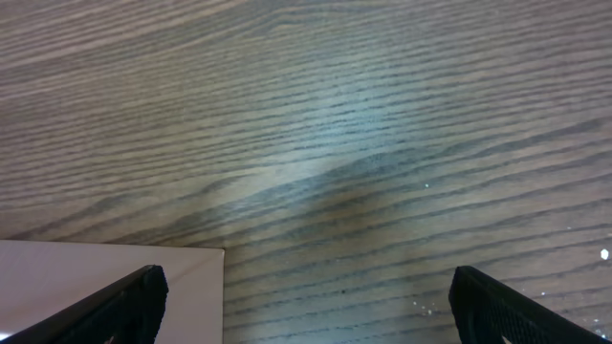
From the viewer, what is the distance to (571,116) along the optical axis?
15.7cm

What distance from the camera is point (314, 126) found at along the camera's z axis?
0.571 feet

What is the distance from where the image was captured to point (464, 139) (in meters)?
0.163

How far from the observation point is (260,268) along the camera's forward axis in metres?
0.175

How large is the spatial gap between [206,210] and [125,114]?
79mm

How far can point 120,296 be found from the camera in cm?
7.4

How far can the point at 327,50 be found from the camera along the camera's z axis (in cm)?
17.5

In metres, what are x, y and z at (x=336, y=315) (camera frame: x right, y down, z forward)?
(0.018, 0.079, 0.168)

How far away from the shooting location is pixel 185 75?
186 mm

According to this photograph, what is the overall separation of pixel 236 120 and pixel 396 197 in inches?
3.92

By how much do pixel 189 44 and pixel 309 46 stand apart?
73 mm

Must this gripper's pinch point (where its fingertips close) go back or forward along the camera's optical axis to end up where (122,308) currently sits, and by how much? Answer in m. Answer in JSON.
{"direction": "back", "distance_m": 0.020}

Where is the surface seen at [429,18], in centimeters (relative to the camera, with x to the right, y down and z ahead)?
(6.9, -8.3, 16.8)

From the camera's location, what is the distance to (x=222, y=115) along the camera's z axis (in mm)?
182

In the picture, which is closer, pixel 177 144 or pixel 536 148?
pixel 536 148

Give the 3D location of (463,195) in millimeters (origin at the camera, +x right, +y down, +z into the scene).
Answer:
(84, 13, 162)

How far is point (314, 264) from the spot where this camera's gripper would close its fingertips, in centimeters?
7.8

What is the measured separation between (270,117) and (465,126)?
0.106 meters

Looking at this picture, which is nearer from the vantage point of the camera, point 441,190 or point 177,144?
point 441,190

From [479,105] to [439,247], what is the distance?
7.8 centimetres

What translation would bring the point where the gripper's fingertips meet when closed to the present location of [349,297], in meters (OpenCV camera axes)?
(0.025, 0.034, 0.073)

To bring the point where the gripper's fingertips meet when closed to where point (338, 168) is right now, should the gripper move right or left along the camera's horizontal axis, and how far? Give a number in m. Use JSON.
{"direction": "right", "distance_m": 0.020}

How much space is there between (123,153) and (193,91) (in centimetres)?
5.8

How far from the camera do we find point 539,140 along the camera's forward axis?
0.158 meters
